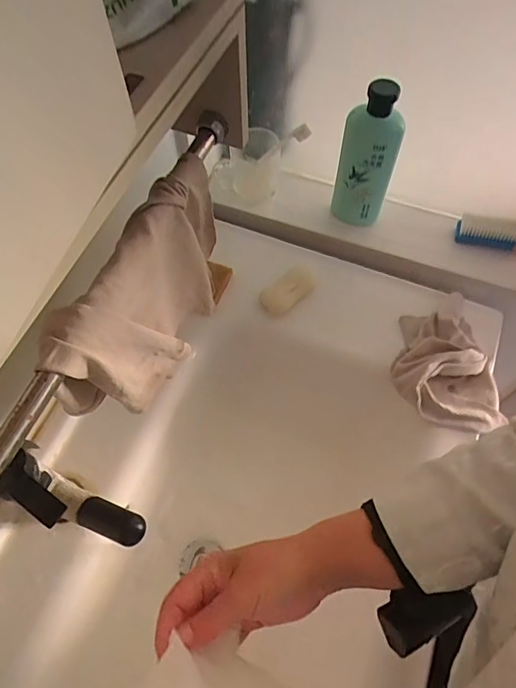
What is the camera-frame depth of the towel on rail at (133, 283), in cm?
46.7
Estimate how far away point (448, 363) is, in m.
0.58
